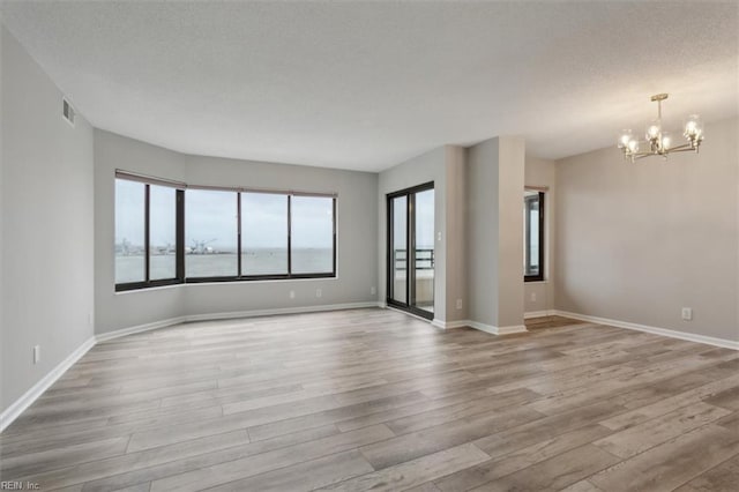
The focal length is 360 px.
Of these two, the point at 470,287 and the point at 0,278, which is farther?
the point at 470,287

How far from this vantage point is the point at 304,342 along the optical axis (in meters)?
4.32

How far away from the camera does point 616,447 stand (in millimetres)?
2076

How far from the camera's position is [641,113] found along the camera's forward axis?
3850 mm

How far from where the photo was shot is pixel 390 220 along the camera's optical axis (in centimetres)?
668

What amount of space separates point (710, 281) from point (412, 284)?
150 inches

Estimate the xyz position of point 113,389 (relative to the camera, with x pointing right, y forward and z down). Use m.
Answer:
(-2.10, 2.92, 1.18)

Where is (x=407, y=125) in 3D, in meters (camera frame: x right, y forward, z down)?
(0.44, 4.18, -1.42)

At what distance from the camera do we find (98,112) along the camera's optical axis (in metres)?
3.79

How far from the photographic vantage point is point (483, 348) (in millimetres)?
4062

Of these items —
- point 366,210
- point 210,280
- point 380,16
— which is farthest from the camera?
point 366,210

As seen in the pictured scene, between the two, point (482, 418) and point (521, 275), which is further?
point (521, 275)

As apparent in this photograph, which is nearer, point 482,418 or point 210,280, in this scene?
point 482,418

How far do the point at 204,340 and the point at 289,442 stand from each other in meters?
2.80

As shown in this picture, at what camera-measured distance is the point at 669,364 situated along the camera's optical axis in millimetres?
3529

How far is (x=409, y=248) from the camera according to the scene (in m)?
6.12

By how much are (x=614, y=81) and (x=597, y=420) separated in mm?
2745

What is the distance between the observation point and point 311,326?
17.0 feet

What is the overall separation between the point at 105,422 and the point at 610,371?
13.5 ft

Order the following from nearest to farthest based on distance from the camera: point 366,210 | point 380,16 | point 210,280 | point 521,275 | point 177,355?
point 380,16 < point 177,355 < point 521,275 < point 210,280 < point 366,210

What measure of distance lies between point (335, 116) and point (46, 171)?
262cm

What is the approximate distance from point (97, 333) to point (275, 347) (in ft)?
7.28

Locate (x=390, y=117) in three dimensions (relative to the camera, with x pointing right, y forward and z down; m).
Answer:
(0.23, 3.90, -1.41)
